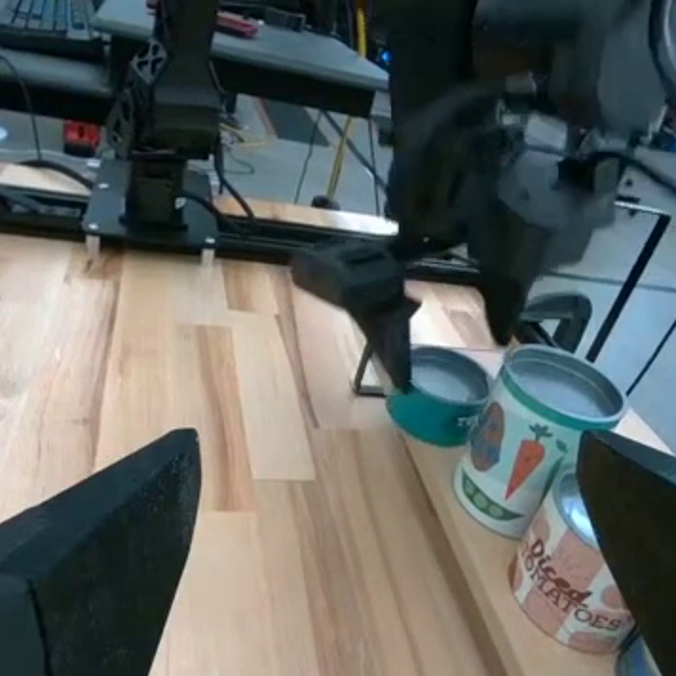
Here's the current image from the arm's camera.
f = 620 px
### How far to the left or right of where the gripper is pointing is the small teal can at column 435, row 409? (in cm) Leave out the unit. Count right as positive.
+4.8

